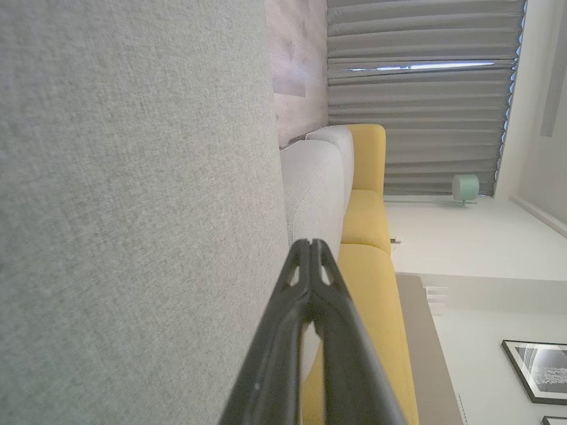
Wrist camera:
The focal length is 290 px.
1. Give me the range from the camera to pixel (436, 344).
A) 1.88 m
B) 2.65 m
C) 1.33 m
C)
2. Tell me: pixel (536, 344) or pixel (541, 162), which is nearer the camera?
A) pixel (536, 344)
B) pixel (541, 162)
A)
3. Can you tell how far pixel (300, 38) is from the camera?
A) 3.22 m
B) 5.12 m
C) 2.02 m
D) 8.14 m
C)
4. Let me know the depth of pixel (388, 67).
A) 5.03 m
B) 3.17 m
B)
